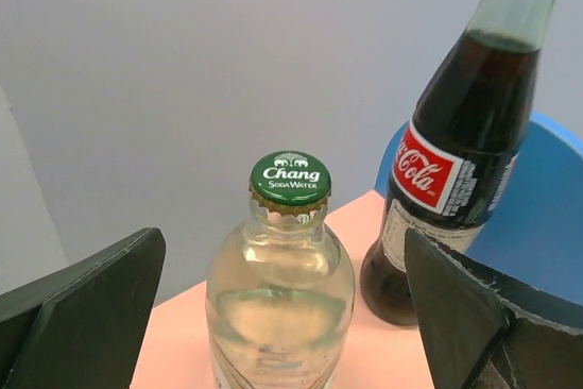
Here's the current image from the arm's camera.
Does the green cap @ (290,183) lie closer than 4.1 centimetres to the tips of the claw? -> yes
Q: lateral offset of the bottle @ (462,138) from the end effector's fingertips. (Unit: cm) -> right by 8.2
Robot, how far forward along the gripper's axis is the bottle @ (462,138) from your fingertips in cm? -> 5.7
